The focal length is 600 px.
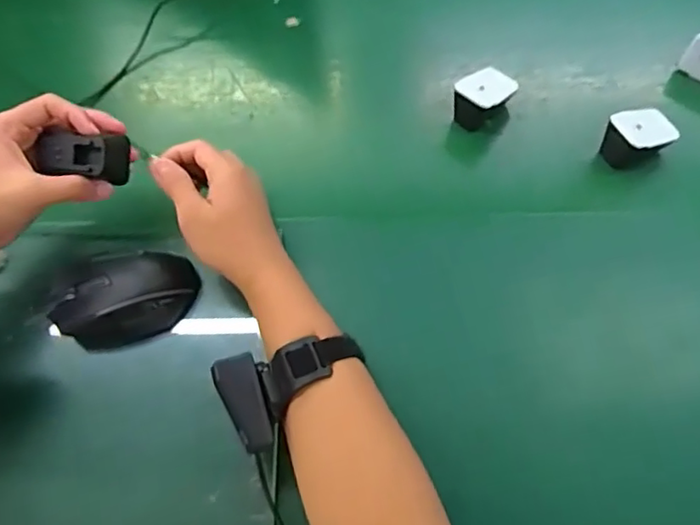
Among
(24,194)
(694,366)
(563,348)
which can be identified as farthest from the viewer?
(563,348)

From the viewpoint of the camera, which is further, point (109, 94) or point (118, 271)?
point (109, 94)

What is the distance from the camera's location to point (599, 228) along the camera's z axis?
2.195ft

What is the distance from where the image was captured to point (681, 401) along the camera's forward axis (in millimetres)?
608

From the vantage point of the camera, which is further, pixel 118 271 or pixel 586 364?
pixel 586 364

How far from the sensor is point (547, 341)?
2.236 feet

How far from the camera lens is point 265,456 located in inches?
18.28

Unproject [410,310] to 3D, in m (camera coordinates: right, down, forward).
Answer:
(0.074, 0.058, 0.722)

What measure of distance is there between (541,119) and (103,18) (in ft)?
1.767

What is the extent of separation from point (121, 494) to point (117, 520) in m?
0.020

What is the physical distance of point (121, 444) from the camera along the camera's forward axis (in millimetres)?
535

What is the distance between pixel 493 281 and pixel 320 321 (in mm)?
304

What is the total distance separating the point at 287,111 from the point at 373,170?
12.4cm

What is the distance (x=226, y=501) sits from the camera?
1.738 feet

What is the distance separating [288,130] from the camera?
2.338ft

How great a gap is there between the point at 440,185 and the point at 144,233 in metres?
0.344

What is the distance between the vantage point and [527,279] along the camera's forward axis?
0.696 meters

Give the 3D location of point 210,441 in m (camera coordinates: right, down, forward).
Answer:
(-0.126, 0.161, 0.544)

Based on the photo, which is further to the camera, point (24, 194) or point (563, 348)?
point (563, 348)

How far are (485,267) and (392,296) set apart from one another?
11.6cm

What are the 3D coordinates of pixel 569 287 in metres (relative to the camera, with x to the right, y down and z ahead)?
(0.251, 0.029, 0.679)

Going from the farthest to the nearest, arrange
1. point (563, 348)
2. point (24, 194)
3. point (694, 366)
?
1. point (563, 348)
2. point (694, 366)
3. point (24, 194)

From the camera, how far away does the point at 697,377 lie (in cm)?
60.6
